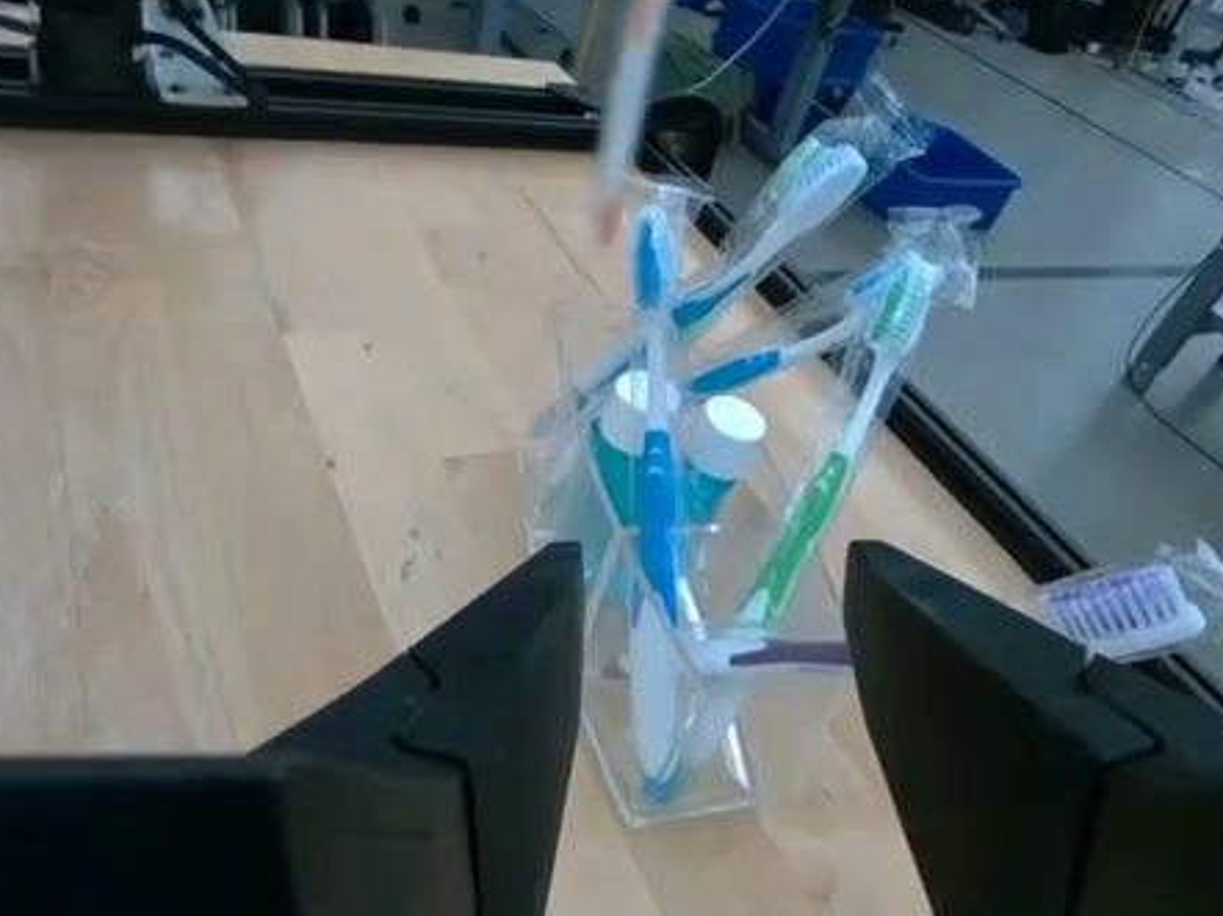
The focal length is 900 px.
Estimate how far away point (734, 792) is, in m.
0.305
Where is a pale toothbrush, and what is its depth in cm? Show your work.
Location: (895, 325)
Endpoints: (755, 625), (925, 261)
Apparent size = √((925 − 755)² + (625 − 261)²) = 402 px
True size ≈ 12.4 cm
Distance = focal length × true size ÷ apparent size = 900 × 12.4 ÷ 402 = 27.8 cm
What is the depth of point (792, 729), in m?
0.332
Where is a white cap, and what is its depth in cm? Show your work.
Location: (729, 430)
Endpoints: (711, 474), (739, 398)
Apparent size = √((739 − 711)² + (474 − 398)²) = 81 px
True size ≈ 2.8 cm
Distance = focal length × true size ÷ apparent size = 900 × 2.8 ÷ 81 = 31.1 cm
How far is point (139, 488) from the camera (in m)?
0.337
